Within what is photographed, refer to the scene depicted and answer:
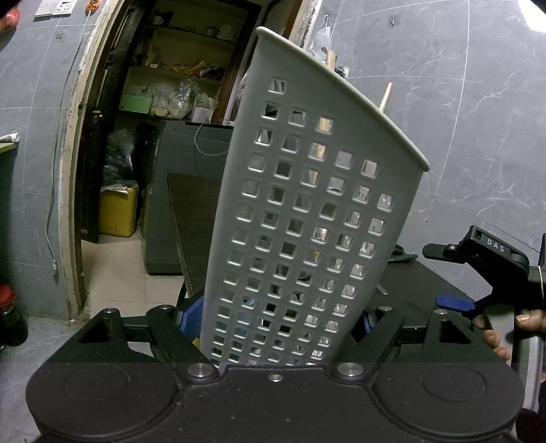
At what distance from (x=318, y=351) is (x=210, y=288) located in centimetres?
5.8

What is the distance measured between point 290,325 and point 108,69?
171.9 centimetres

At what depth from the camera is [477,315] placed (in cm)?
24.7

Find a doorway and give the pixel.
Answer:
[102, 170]

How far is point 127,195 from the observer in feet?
4.775

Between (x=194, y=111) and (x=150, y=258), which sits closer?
(x=150, y=258)

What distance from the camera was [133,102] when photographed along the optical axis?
1512 millimetres

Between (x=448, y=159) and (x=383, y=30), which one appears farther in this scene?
(x=383, y=30)

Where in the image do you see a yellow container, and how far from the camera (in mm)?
(118, 211), 1480 mm

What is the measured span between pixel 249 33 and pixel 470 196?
82.98 inches

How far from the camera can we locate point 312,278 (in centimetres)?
10.0

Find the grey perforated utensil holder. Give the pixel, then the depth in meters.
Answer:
(307,211), 0.091 meters

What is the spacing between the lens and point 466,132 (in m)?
0.412

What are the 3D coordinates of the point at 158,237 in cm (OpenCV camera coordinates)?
(-61.5, 0.6, 126.8)

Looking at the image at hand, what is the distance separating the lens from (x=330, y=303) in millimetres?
103

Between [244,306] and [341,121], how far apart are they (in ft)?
0.275

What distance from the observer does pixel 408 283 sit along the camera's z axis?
15.00 inches

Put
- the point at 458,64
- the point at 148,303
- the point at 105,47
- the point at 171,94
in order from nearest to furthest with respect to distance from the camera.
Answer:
the point at 458,64 < the point at 105,47 < the point at 148,303 < the point at 171,94

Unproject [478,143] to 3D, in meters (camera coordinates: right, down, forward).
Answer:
(0.434, -0.198, 0.390)

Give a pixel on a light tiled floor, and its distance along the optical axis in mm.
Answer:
(116, 273), 1225 mm

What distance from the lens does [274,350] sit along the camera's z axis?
0.376ft
